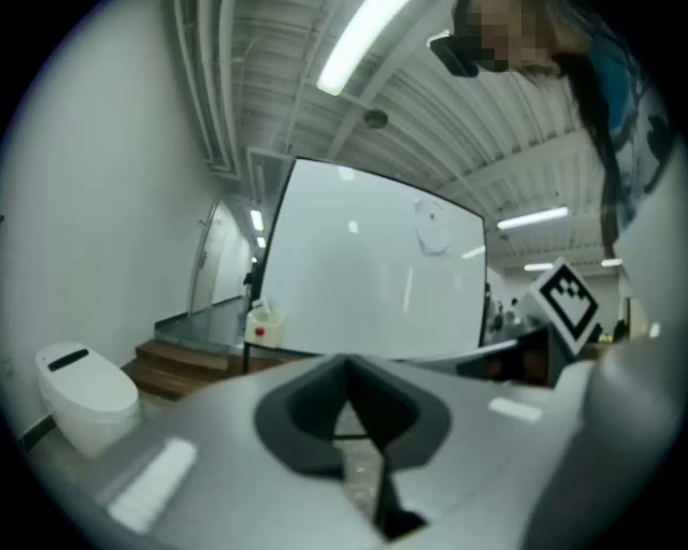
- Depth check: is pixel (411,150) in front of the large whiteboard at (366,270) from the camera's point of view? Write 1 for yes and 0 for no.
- 0
